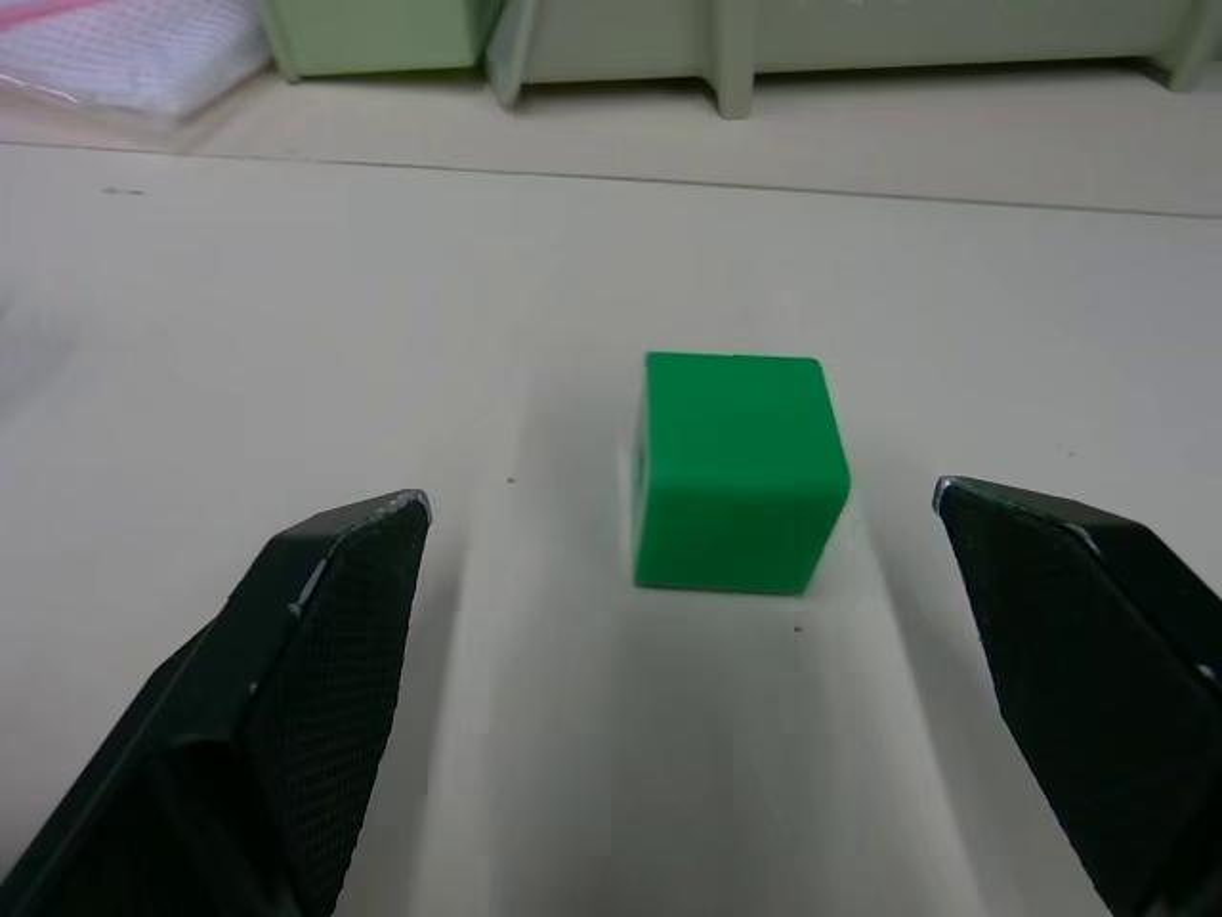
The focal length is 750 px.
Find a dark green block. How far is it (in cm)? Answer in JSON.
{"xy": [739, 470], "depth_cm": 9.7}
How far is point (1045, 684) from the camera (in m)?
0.079
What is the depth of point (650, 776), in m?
0.095
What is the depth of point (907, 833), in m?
0.091
